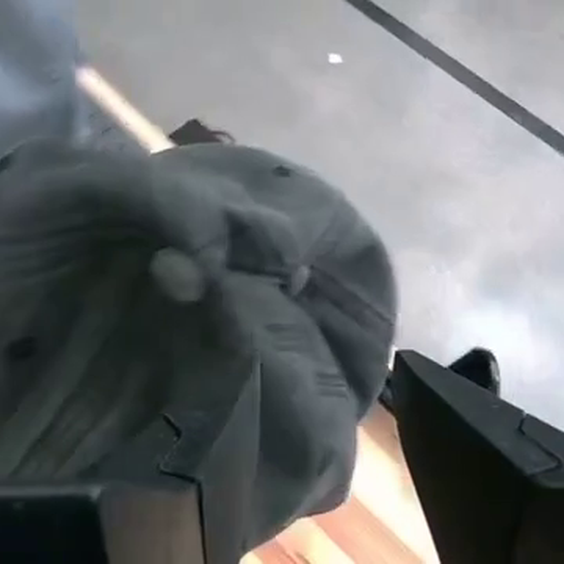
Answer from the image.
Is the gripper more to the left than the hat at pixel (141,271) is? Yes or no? No.
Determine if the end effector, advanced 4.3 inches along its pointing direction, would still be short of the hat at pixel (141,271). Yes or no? No.
